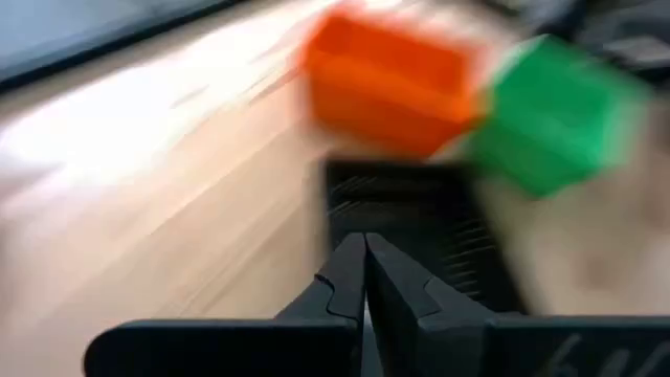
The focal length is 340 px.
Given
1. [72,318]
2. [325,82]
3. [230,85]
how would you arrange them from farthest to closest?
[230,85], [325,82], [72,318]

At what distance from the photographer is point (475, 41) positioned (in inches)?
22.33

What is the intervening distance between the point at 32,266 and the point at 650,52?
2.384 feet

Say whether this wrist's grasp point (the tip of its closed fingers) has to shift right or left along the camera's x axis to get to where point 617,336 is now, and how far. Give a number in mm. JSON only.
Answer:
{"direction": "right", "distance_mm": 19}

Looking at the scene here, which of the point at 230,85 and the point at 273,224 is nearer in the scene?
the point at 273,224

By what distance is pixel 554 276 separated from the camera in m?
0.292

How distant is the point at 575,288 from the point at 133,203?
0.369 m

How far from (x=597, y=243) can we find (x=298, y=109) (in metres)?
0.328

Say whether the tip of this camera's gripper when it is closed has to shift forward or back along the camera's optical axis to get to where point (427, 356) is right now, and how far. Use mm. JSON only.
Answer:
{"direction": "back", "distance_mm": 55}

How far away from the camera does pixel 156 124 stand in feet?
1.016

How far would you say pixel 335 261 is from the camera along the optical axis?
0.081 metres

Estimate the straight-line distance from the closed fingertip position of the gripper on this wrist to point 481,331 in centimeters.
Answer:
7.1

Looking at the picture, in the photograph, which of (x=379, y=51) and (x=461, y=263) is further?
(x=379, y=51)

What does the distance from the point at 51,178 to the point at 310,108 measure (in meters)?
0.224

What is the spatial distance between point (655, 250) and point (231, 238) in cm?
40.9

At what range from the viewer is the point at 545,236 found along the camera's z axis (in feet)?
1.049

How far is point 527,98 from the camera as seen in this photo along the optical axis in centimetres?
39.2

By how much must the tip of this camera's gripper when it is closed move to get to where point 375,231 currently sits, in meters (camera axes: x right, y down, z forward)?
(0.021, 0.015, 0.173)

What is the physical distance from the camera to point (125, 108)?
314 millimetres

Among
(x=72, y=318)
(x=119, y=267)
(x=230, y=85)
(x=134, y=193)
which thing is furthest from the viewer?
(x=230, y=85)

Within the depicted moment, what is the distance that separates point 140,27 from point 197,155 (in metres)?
0.205

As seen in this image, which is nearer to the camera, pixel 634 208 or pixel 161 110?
pixel 161 110

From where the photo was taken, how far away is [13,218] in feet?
0.757

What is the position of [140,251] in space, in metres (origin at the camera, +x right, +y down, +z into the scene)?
(-0.137, 0.042, 0.235)

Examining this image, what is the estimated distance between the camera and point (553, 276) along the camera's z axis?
292 millimetres

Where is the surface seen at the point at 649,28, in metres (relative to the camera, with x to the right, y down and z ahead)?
(0.435, -0.226, 0.468)

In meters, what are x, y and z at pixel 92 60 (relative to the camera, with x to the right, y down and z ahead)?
(-0.252, -0.135, 0.346)
